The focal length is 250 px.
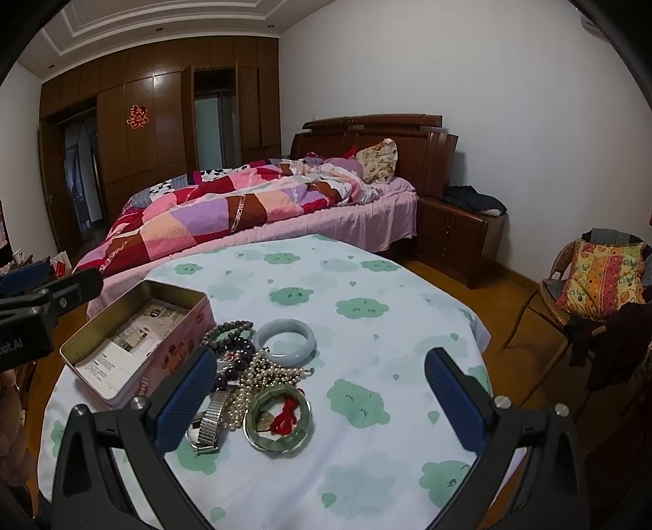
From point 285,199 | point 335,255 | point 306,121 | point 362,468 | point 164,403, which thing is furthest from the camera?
point 306,121

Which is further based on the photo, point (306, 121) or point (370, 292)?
point (306, 121)

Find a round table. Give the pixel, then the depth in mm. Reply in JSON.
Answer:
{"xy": [366, 285], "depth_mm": 383}

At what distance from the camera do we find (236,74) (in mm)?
2296

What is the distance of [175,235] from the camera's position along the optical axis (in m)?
0.88

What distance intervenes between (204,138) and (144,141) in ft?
3.98

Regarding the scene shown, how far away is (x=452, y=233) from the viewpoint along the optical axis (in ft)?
4.52

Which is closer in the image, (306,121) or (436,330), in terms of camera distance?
(436,330)

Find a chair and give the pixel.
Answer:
(551, 307)

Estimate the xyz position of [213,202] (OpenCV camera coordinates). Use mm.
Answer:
(-471, -344, 1022)

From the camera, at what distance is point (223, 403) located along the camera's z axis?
21.5cm

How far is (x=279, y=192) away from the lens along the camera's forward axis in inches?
48.33

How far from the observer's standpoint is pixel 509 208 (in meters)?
1.28

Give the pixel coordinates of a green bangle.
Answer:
[278, 420]

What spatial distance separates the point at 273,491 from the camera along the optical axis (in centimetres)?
14.0

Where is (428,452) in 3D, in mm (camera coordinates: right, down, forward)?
(92, 145, 157)

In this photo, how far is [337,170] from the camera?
150.7 cm

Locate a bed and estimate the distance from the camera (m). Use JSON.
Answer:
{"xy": [285, 212], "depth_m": 1.152}

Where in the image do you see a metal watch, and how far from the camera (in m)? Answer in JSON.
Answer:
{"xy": [212, 420], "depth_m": 0.197}

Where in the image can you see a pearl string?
[261, 374]

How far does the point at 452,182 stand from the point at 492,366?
135.7cm

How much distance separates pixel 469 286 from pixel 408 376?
1.44 metres

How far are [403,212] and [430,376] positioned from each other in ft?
5.06
